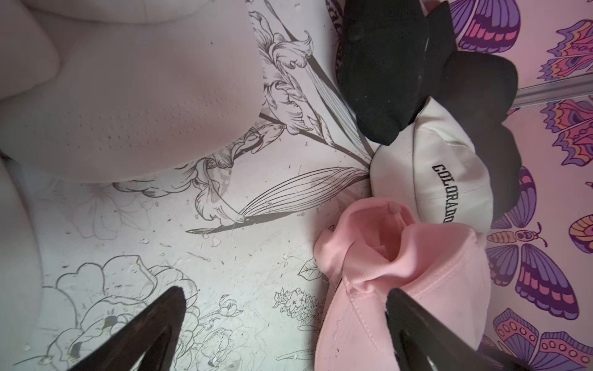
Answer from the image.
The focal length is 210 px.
Operator: Suppose you tipped the photo onto its side so its top edge faced right. Which of the pink cap at pixel [435, 271] or the cream baseball cap at pixel [429, 172] would sit nearer the right edge?
Robot: The cream baseball cap.
Operator: If the gripper moved sideways into the cream baseball cap at pixel [429, 172], which side of the gripper, right or left, would trail behind the contact, as the camera sees it?
Robot: Left.
